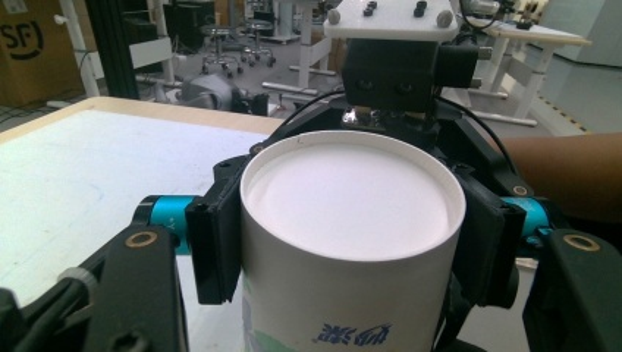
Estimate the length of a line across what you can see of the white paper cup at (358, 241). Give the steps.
Physical span ≈ 4.9 cm
Edges: (242, 241), (455, 241)
Apparent span = 455 - 242 = 213 px
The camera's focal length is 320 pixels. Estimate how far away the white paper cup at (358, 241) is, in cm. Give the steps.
Distance = focal length × physical span / apparent span = 320 × 4.9 / 213 = 7.4 cm
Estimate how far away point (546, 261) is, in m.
0.066
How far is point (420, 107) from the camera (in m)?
0.150
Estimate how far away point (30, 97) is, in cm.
198.9
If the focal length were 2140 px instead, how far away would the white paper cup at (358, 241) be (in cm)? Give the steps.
Distance = focal length × physical span / apparent span = 2140 × 4.9 / 213 = 49.2 cm
